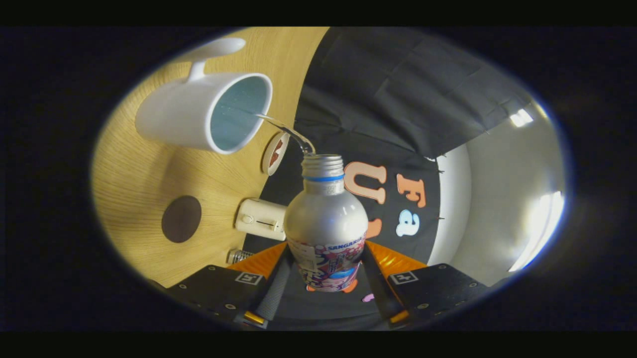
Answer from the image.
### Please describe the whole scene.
A gripper with black and orange fingers holds a silver bottle with a threaded neck and a colorful label. A white mug with a pale blue inside lies on a light wood-grain surface, near a dark round disc and a small cream-colored object. Behind the bottle is a black surface with large colored letters, and a shiny pale curved surface is on the right.

### In the actual world, pixel (373, 159) is how far from the bottle at (326, 238)?
Looks like 937 mm.

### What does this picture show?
It shows a fisheye view of a gripper holding a silver bottle near a white mug on a light wood-grain surface.

### From where this photo was taken, how far away is pixel (460, 168)?
1445 mm, roughly.

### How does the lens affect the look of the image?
Strong fisheye distortion with dark edges

### Tell me the distance from the viewpoint to pixel (253, 244).
It's about 699 mm away.

